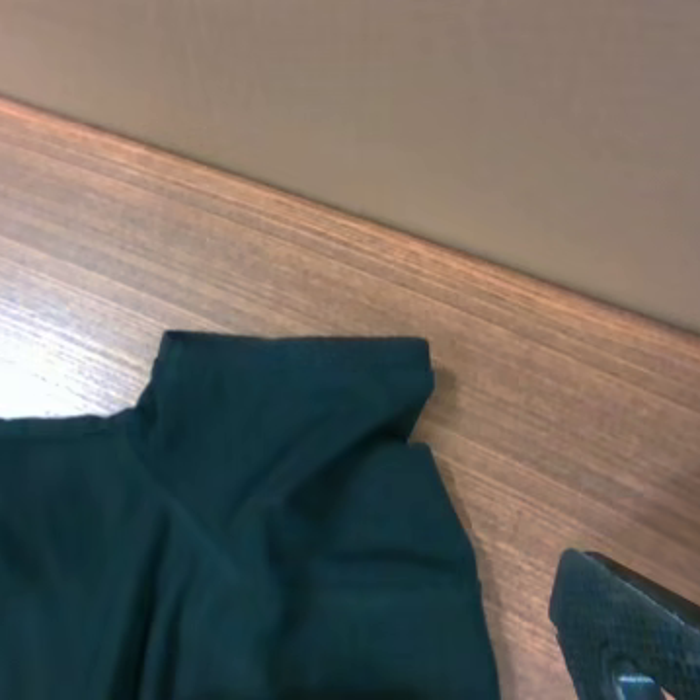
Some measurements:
Question: Approach-axis distance from fingertips to the garment at (201, 544), please.
Options: 0.161 m | 0.077 m | 0.036 m | 0.017 m
Answer: 0.161 m

Question: How far does the garment at (201, 544) sit to either side of the jaws?
Options: 0.030 m right | 0.030 m left
Answer: 0.030 m left

